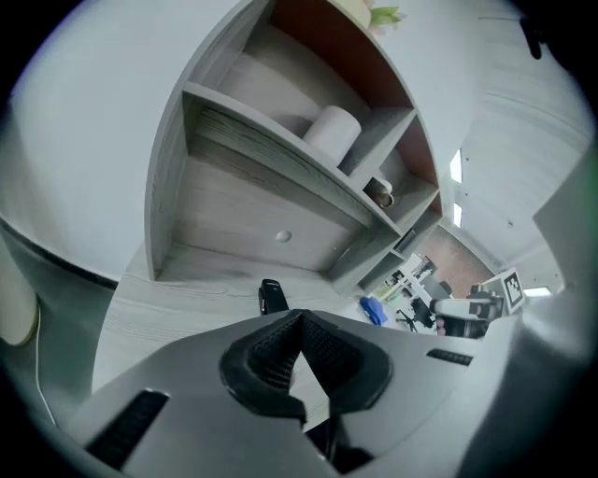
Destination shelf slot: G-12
Of the surface at (378, 307) and the point @ (271, 297), which lies nearer to the camera?
The point @ (271, 297)

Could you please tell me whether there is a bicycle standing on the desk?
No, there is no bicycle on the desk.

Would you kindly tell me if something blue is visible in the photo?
Yes, a blue item is visible in the photo.

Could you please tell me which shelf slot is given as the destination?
Slot G-12

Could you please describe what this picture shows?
A fisheye view from a gripper shows a pale wood-grain desk with a shelving unit above it, a white cylindrical object on a shelf, a black object on the desktop, and a cluttered room in the background.

What's the camera depth reading for the surface at (309, 215)?
Approximately 414 mm

What's the camera's distance to the surface at (275, 304)?
Approximately 286 mm

distance camera the surface at (362, 147)
Approximately 251 mm

